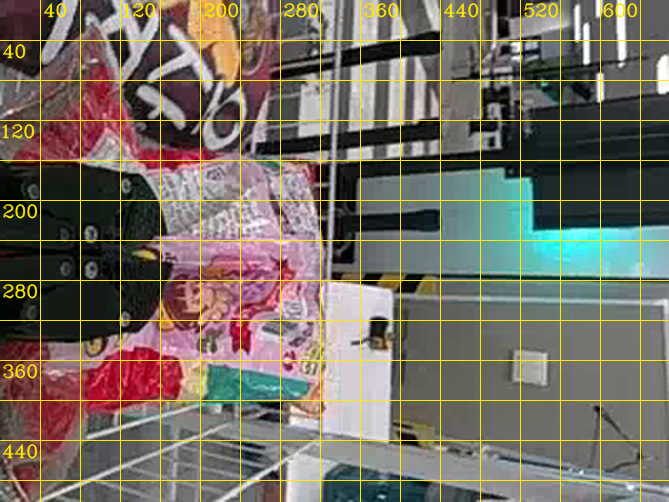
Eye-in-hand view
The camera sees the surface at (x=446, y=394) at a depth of 1.9 m.
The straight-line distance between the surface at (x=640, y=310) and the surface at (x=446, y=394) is 0.8 m.
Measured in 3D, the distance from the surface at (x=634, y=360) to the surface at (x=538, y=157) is 1.0 m.
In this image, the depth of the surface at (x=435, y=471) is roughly 0.3 m.
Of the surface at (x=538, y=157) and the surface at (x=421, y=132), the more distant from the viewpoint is the surface at (x=421, y=132).
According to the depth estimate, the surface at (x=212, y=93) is 0.3 m from the camera.
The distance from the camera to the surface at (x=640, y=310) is 1.6 m.
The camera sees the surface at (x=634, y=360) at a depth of 1.6 m.
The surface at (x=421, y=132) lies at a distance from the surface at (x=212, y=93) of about 1.4 m.
